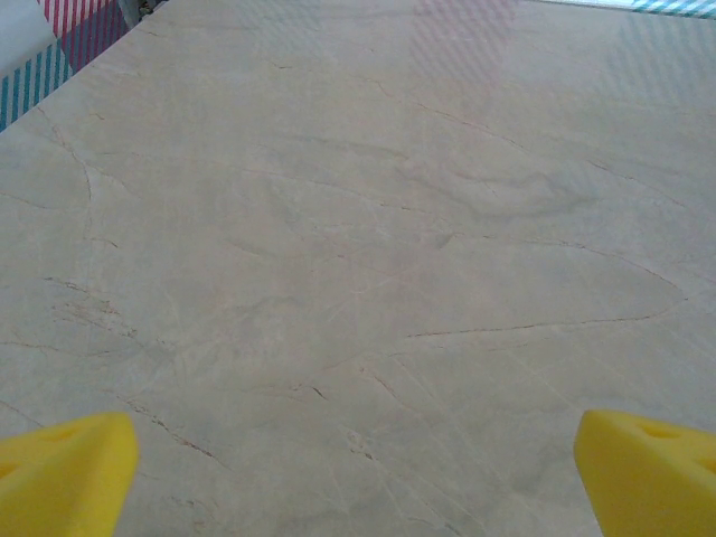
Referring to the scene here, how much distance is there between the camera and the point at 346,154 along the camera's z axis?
23.8 cm

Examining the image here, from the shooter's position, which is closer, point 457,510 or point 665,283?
point 457,510

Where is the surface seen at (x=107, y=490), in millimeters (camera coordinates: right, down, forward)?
(-47, 43, 84)

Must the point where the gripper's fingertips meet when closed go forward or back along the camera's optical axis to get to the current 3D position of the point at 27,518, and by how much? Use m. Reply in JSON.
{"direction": "back", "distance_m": 0.028}

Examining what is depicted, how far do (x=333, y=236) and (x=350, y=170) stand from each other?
47 millimetres

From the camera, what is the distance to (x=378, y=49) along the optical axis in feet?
1.026

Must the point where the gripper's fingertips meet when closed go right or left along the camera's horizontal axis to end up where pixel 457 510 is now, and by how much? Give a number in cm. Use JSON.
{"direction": "right", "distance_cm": 3.1}

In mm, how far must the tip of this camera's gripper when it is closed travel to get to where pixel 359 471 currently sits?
55

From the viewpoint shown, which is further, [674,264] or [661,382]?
[674,264]

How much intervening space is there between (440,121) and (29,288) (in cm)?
22.4

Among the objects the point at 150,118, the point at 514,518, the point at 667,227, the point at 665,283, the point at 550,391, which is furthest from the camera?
the point at 150,118

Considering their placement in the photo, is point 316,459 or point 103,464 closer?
point 103,464

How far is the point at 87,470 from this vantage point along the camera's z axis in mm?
78

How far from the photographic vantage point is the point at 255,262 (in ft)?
0.630

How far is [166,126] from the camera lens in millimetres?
255

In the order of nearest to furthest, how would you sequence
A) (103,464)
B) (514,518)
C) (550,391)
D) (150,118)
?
1. (103,464)
2. (514,518)
3. (550,391)
4. (150,118)

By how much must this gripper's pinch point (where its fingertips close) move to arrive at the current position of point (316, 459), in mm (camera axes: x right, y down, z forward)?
(-12, 26, 49)

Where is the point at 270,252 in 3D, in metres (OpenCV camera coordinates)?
(-0.036, -0.008, 0.196)

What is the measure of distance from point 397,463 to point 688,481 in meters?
0.089

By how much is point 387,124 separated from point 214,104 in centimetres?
10.8

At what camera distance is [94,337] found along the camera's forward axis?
0.555 feet

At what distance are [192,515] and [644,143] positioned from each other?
0.282 m

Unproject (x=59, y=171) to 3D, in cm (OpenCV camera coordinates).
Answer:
(-15.5, -5.2, 23.0)

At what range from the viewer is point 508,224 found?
0.206 metres

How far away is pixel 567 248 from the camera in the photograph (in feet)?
0.646

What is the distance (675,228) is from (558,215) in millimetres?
53

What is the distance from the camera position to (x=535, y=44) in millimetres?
319
